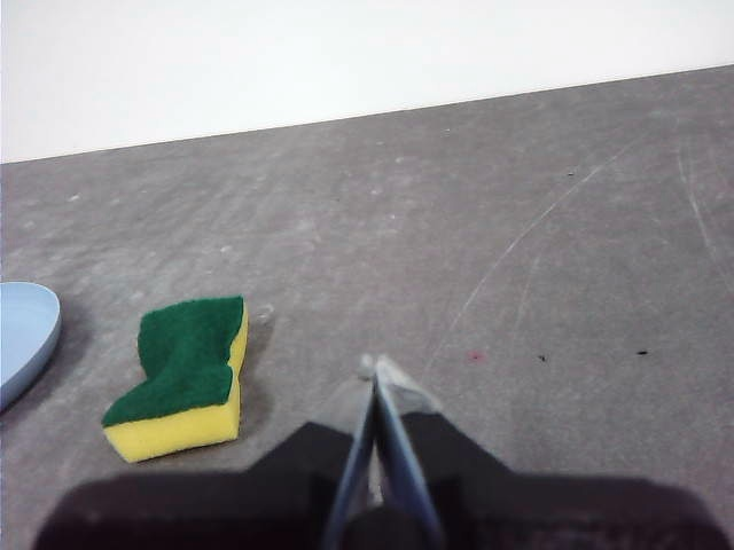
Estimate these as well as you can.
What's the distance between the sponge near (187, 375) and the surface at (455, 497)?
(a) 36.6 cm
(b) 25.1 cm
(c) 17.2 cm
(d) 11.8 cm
b
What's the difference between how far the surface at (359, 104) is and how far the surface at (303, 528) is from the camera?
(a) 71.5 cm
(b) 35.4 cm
a
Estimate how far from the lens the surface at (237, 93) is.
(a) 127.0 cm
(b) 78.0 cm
b
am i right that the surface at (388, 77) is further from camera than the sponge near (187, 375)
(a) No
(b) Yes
b
